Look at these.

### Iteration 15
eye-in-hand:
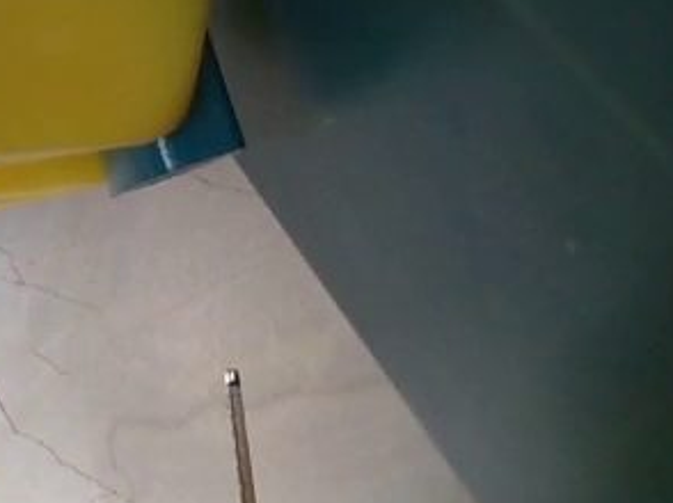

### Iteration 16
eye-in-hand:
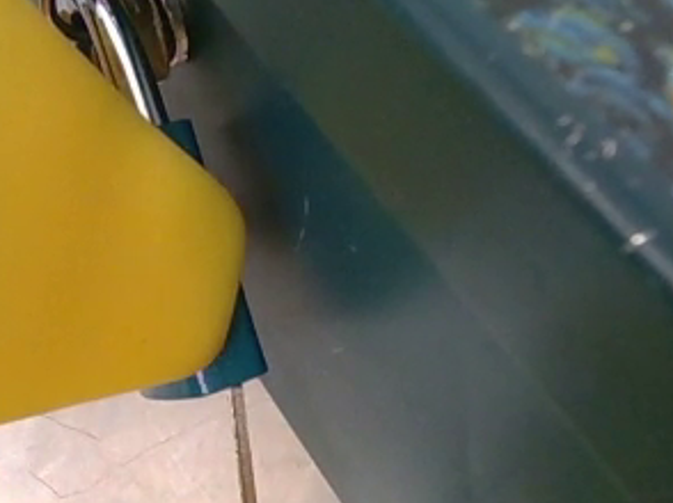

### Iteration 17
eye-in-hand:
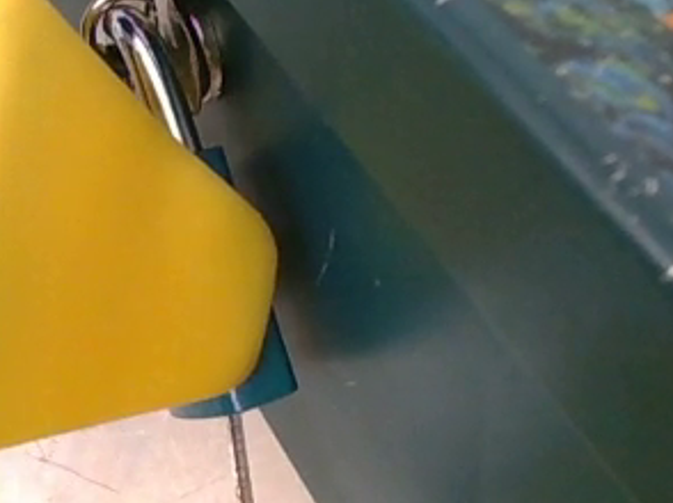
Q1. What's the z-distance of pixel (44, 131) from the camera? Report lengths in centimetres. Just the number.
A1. 6.3

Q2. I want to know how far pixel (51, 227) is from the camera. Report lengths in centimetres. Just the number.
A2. 6.5

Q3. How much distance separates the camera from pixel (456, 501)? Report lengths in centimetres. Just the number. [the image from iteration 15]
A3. 12.2

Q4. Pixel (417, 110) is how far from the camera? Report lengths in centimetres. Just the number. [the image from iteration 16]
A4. 5.5

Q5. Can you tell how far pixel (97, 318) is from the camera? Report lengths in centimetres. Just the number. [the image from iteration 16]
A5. 7.2

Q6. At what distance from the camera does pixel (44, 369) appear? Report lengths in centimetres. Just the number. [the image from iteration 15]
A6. 14.3

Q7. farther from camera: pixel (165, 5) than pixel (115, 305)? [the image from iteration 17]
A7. yes

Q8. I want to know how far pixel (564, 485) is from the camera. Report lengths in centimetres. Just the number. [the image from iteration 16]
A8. 6.6

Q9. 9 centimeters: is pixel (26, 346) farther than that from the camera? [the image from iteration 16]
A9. no

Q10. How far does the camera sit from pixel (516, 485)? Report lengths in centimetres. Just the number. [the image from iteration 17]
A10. 7.6

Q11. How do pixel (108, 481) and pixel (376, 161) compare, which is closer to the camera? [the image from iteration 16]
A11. pixel (376, 161)

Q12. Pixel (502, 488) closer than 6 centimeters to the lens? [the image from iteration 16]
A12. no

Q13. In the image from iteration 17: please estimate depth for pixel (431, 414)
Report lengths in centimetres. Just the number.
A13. 8.8

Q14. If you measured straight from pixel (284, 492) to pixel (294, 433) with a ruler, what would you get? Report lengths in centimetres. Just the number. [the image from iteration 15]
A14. 0.9

